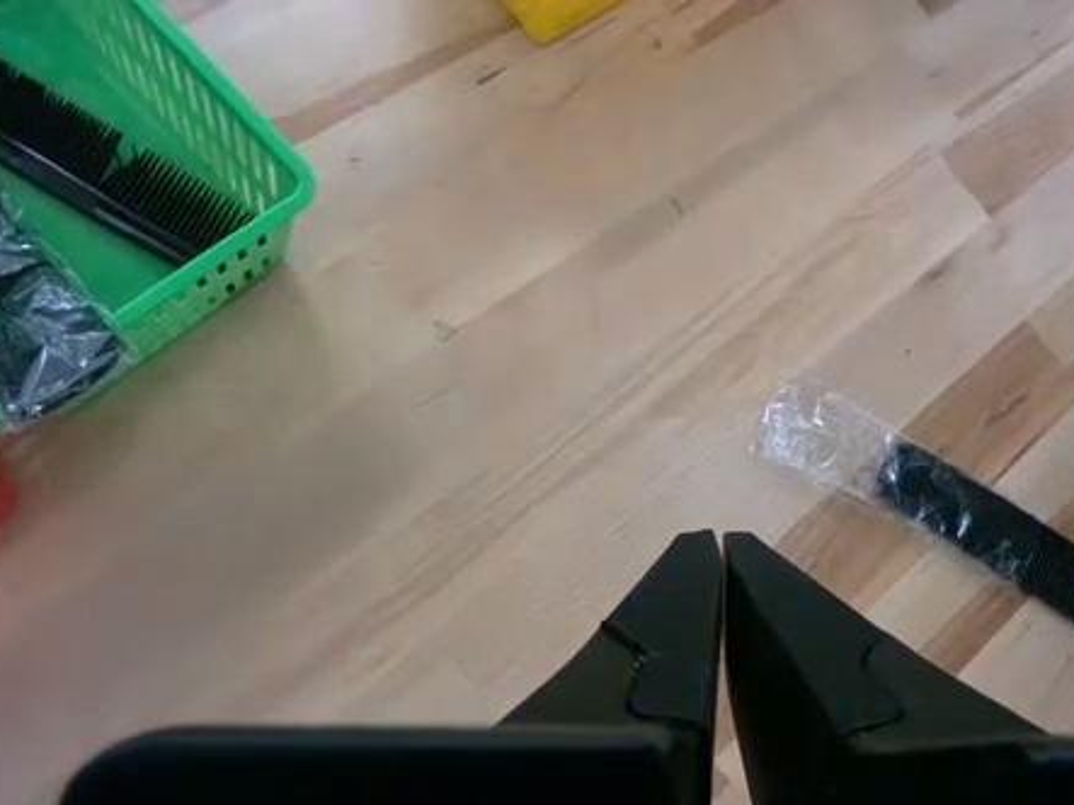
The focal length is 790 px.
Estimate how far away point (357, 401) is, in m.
0.27
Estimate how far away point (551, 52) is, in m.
0.32
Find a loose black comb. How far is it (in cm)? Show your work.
Pixel: (47, 134)
Endpoints: (36, 187), (83, 111)
Size in the image = √((83 - 36)² + (187 - 111)²) = 89 px
Real size ≈ 3.0 cm
Depth = focal length × real size / size in the image = 790 × 3.0 / 89 = 26.6 cm
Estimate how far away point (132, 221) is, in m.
0.26
